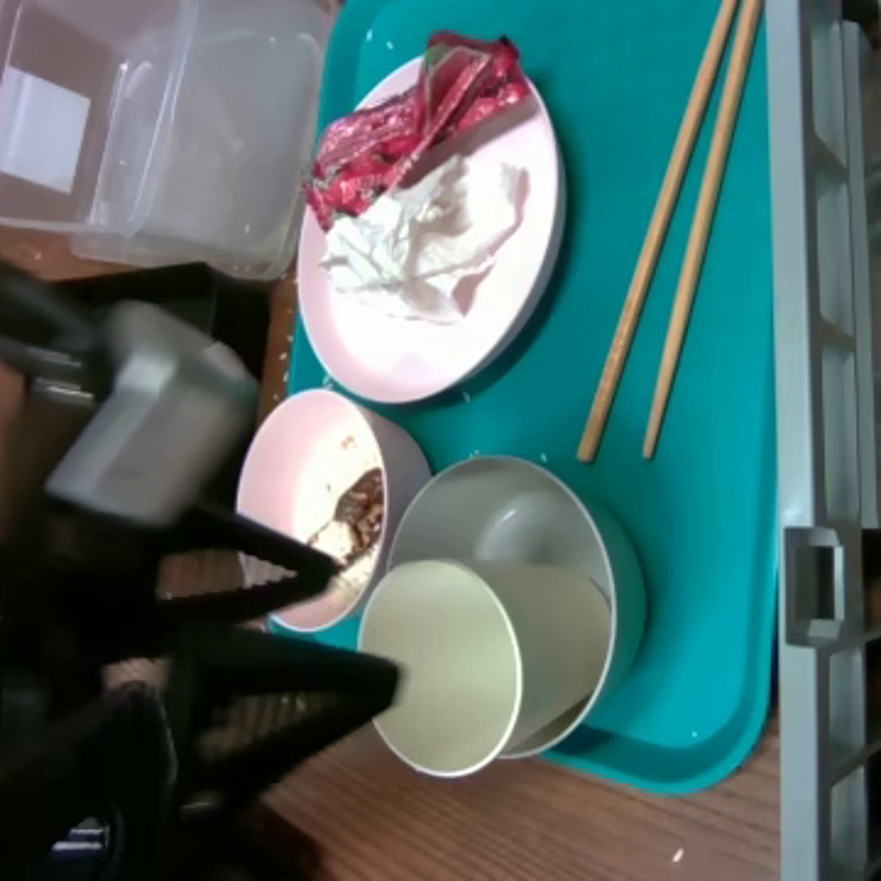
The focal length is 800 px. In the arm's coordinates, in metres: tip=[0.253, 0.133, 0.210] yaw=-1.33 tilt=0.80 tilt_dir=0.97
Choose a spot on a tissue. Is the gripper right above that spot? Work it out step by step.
Tissue: at (412, 253)
Where the gripper would land: (837, 633)
Gap right in the picture ≈ -0.208 m
Gap up in the picture ≈ 0.161 m
Picture right, in the arm's axes = (cos(yaw), sin(yaw)) = (cos(-1.33), sin(-1.33)) = (0.238, -0.971)
Picture up, in the arm's axes = (-sin(yaw), cos(yaw)) = (0.971, 0.238)
Move = gap right × picture right + gap up × picture up = -0.208 × (0.238, -0.971) + 0.161 × (0.971, 0.238) = (0.107, 0.240) m
Target = tip + move = (0.253, 0.133) + (0.107, 0.240) = (0.360, 0.373) m
Distance to move = √(0.107² + 0.240²) = 0.263 m
Lined up (within 0.02 m)? 0.263 ≥ 0.02, so no
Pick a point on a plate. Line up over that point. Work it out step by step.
Plate: at (395, 358)
Where the gripper would land: (837, 633)
Gap right in the picture ≈ -0.247 m
Gap up in the picture ≈ 0.120 m
Picture right, in the arm's axes = (cos(yaw), sin(yaw)) = (cos(-1.33), sin(-1.33)) = (0.238, -0.971)
Picture up, in the arm's axes = (-sin(yaw), cos(yaw)) = (0.971, 0.238)
Move = gap right × picture right + gap up × picture up = -0.247 × (0.238, -0.971) + 0.120 × (0.971, 0.238) = (0.058, 0.268) m
Target = tip + move = (0.253, 0.133) + (0.058, 0.268) = (0.311, 0.401) m
Distance to move = √(0.058² + 0.268²) = 0.274 m
Lined up to begin with (within 0.02 m)? 0.274 ≥ 0.02, so no
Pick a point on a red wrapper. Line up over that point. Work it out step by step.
Red wrapper: at (471, 84)
Where the gripper would land: (837, 633)
Gap right in the picture ≈ -0.175 m
Gap up in the picture ≈ 0.240 m
Picture right, in the arm's axes = (cos(yaw), sin(yaw)) = (cos(-1.33), sin(-1.33)) = (0.238, -0.971)
Picture up, in the arm's axes = (-sin(yaw), cos(yaw)) = (0.971, 0.238)
Move = gap right × picture right + gap up × picture up = -0.175 × (0.238, -0.971) + 0.240 × (0.971, 0.238) = (0.191, 0.227) m
Target = tip + move = (0.253, 0.133) + (0.191, 0.227) = (0.444, 0.360) m
Distance to move = √(0.191² + 0.227²) = 0.297 m
Lined up to begin with (within 0.02 m)? 0.297 ≥ 0.02, so no
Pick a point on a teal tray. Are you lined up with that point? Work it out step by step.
Teal tray: at (613, 50)
Where the gripper would land: (837, 633)
Gap right in the picture ≈ -0.115 m
Gap up in the picture ≈ 0.252 m
Picture right, in the arm's axes = (cos(yaw), sin(yaw)) = (cos(-1.33), sin(-1.33)) = (0.238, -0.971)
Picture up, in the arm's axes = (-sin(yaw), cos(yaw)) = (0.971, 0.238)
Move = gap right × picture right + gap up × picture up = -0.115 × (0.238, -0.971) + 0.252 × (0.971, 0.238) = (0.217, 0.172) m
Target = tip + move = (0.253, 0.133) + (0.217, 0.172) = (0.470, 0.305) m
Distance to move = √(0.217² + 0.172²) = 0.277 m
Lined up (within 0.02 m)? 0.277 ≥ 0.02, so no
